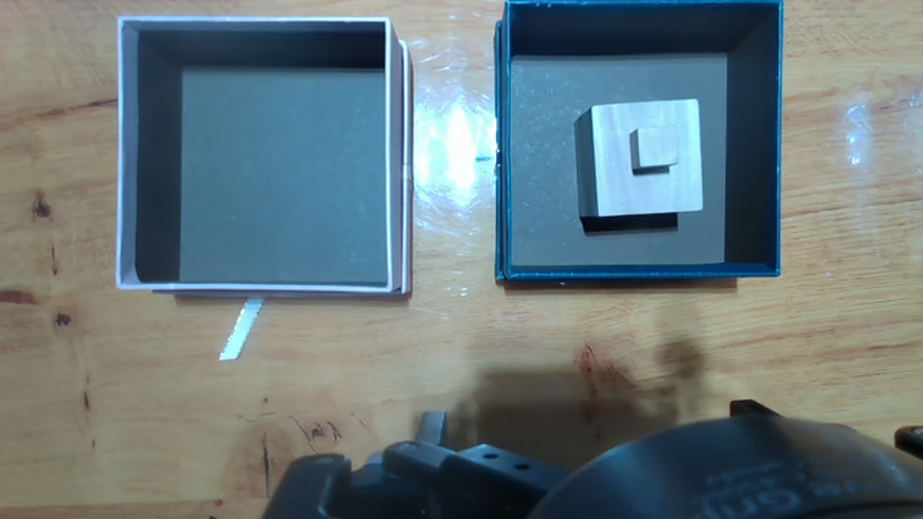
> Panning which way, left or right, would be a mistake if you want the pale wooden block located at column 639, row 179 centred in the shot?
left
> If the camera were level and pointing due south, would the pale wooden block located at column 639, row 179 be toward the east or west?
west
